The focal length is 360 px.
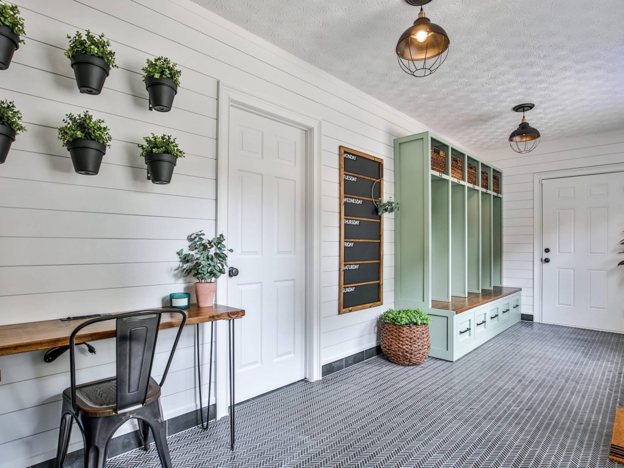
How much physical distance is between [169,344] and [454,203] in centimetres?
364

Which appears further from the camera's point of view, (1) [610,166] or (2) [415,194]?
(1) [610,166]

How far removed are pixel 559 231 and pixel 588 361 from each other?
2.09m

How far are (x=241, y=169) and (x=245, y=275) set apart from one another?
0.77 m

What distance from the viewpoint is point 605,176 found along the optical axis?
4654 millimetres

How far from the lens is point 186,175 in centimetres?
225

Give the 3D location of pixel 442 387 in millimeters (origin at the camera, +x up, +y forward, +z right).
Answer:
(-1242, 2905, 1057)

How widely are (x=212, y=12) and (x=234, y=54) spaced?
0.89ft

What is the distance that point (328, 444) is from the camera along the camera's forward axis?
2.09 m

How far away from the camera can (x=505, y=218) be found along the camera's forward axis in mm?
5488

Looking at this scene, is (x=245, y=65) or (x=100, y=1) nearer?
(x=100, y=1)

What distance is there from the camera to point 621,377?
309 cm

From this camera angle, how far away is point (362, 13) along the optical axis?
234cm

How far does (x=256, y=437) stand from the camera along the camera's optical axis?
85.5 inches

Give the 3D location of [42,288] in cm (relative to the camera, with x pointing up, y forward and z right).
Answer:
(-26, 175, -128)

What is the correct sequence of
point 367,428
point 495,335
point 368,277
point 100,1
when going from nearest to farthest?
point 100,1 → point 367,428 → point 368,277 → point 495,335

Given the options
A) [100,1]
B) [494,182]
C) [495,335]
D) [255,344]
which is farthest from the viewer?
[494,182]

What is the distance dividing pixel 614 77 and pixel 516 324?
3310mm

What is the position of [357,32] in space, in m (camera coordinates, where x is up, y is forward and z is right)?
(1.43, 2.56, 0.32)

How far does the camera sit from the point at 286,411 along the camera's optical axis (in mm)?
2501

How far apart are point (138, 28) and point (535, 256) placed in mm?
5468

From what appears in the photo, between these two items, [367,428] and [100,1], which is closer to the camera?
[100,1]

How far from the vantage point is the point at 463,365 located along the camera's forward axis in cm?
339
